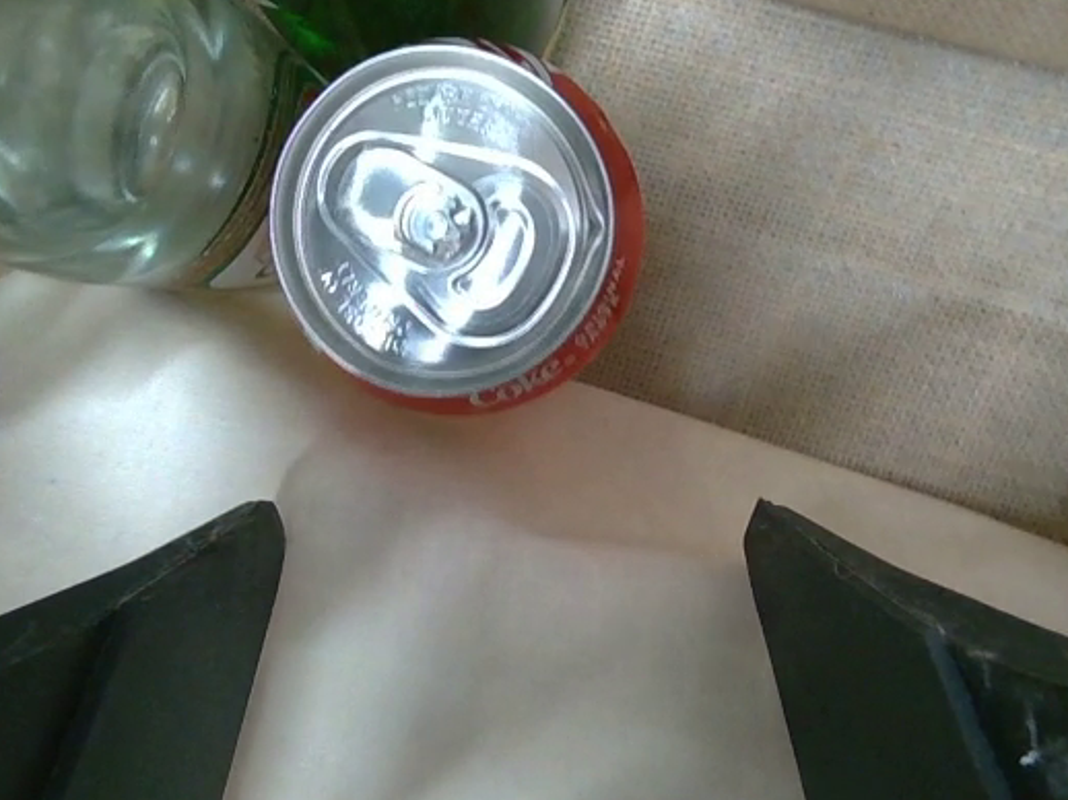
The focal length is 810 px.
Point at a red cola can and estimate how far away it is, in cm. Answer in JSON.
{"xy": [458, 217], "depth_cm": 12.3}
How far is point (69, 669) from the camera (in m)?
0.082
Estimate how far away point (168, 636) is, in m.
0.104
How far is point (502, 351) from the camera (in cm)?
12.7
